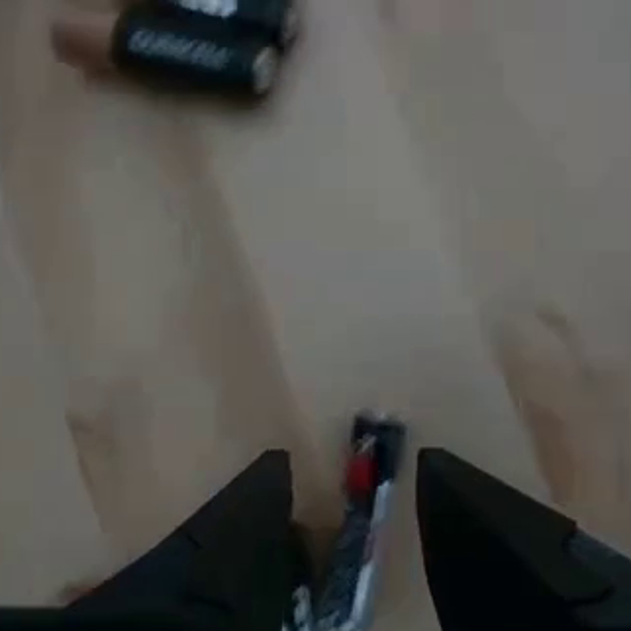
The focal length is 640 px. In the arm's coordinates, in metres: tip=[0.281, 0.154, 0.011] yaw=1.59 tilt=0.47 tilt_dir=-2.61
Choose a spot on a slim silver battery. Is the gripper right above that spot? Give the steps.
Slim silver battery: pixel (347, 569)
Spot straight below the gripper: (363, 457)
Error right in the picture: about -0.002 m
Error up in the picture: about -0.021 m
Picture right, in the arm's axes = (cos(yaw), sin(yaw)) = (cos(1.59), sin(1.59)) = (-0.019, 1.000)
Picture up, in the arm's axes = (-sin(yaw), cos(yaw)) = (-1.000, -0.019)
Move = error right * picture right + error up * picture up = -0.002 * (-0.019, 1.000) + (-0.021) * (-1.000, -0.019) = (0.021, -0.002) m
Goal = tip + move = (0.281, 0.154) + (0.021, -0.002) = (0.302, 0.152) m
Distance to move = sqrt(0.021^2 + (-0.002)^2) = 0.021 m
Lined up (within 0.02 m)? 0.021 >= 0.02, so no
